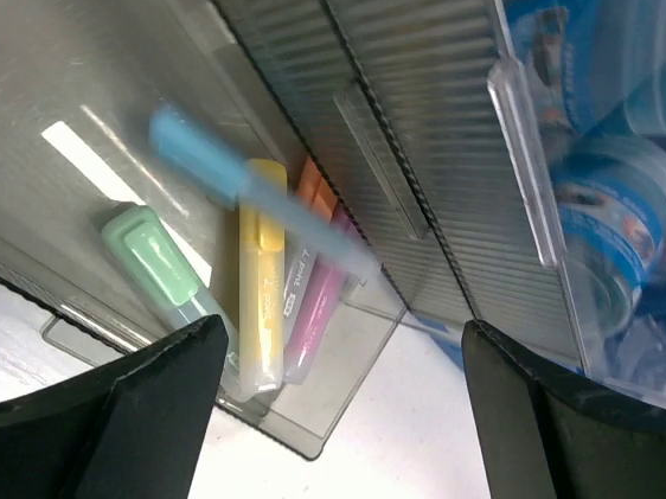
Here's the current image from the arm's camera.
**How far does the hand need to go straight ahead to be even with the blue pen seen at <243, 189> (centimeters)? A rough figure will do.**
8 cm.

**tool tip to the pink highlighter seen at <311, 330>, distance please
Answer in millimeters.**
129 mm.

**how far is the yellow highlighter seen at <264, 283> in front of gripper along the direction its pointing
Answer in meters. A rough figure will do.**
0.06 m.

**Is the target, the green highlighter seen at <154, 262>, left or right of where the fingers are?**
Left.

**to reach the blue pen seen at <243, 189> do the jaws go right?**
No.

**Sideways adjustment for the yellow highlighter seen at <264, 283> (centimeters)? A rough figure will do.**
Left: 4 cm.

